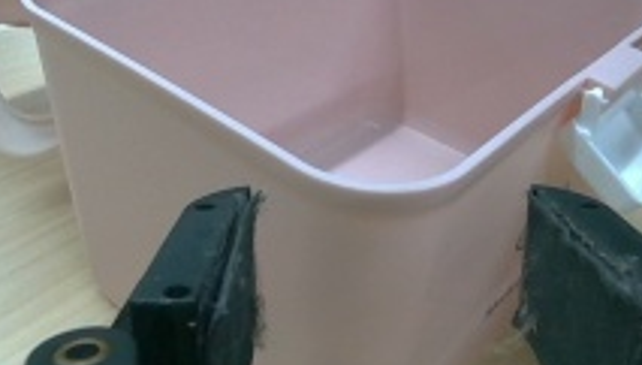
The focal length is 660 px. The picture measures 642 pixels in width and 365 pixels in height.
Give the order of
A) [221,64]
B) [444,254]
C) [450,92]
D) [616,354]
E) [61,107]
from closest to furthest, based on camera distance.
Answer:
1. [616,354]
2. [444,254]
3. [61,107]
4. [221,64]
5. [450,92]

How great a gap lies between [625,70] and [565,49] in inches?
4.86

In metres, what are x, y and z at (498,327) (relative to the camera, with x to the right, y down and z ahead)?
(0.071, 0.058, 0.260)

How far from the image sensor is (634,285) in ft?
0.235

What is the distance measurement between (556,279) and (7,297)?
0.247 m

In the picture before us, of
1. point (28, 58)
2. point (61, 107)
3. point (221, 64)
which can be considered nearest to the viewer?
point (61, 107)

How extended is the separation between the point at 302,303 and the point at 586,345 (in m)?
0.093

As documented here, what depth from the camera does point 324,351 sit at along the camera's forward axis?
0.569 feet

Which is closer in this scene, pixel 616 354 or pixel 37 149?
pixel 616 354

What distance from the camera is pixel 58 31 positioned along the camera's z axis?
0.613 ft

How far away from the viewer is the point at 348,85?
377mm

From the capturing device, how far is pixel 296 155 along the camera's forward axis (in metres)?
0.365

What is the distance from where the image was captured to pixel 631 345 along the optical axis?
0.232ft

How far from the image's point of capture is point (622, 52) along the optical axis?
7.90 inches

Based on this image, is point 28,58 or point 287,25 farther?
point 28,58

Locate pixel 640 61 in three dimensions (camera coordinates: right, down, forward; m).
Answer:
(0.099, -0.037, 0.199)

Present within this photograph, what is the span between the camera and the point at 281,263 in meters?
0.163

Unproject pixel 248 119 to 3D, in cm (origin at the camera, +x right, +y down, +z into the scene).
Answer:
(-3.5, -3.1, 32.6)

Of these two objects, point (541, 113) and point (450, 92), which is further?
point (450, 92)

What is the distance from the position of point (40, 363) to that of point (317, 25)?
286 millimetres

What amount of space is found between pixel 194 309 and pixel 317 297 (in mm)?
93

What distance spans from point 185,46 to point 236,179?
0.130m

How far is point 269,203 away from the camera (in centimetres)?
15.2
